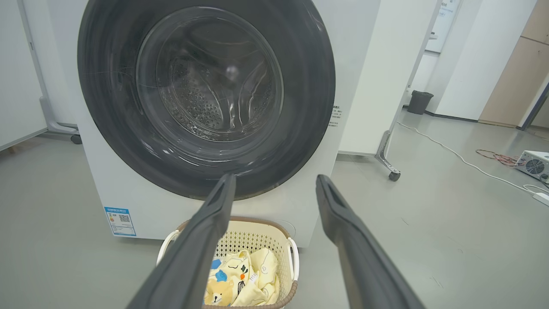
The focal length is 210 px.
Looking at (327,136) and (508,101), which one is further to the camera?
(508,101)

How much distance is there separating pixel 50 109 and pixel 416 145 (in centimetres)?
248.0

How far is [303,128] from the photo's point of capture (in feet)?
1.416

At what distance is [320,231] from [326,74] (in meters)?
0.578

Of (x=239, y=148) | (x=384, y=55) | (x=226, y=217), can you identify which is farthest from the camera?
(x=384, y=55)

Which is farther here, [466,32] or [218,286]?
[466,32]

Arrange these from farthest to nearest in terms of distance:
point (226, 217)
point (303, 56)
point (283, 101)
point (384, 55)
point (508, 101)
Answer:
point (508, 101) > point (384, 55) > point (283, 101) > point (303, 56) > point (226, 217)

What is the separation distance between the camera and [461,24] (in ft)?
8.557

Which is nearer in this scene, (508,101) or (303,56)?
(303,56)

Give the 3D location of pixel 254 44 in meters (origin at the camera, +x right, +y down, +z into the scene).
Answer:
(-0.036, -0.197, 0.400)

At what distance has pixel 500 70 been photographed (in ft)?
9.147

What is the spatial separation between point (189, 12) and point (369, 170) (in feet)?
3.945

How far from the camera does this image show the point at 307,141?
439 millimetres

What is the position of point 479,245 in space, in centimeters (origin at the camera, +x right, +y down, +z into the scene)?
(80.9, 38.1, 78.6)

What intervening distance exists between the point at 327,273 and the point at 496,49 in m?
3.877

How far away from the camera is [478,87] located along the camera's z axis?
2890mm

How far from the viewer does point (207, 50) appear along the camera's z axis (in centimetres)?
42.2

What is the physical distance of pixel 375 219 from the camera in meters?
0.869

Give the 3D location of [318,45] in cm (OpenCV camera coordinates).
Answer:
(7.6, -17.4, 35.4)

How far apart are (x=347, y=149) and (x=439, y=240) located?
24.61 inches

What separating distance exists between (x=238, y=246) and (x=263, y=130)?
0.344m

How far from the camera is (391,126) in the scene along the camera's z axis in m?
1.242

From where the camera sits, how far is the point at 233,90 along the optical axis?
1.522 ft
